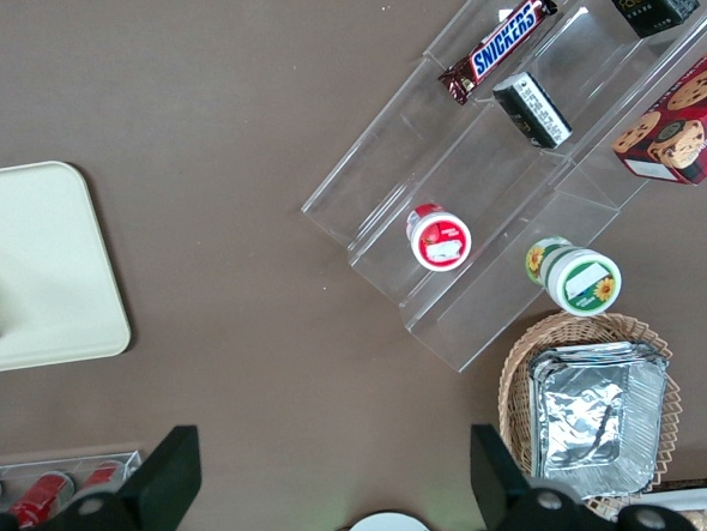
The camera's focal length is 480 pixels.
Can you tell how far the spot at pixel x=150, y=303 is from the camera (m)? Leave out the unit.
0.618
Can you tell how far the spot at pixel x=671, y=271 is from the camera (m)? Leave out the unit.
0.605
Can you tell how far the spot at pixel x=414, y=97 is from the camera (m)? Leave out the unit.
0.543
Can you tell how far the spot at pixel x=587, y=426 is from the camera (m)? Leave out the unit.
0.586
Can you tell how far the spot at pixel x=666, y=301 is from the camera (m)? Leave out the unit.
0.616
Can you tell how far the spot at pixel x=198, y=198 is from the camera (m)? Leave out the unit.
0.579
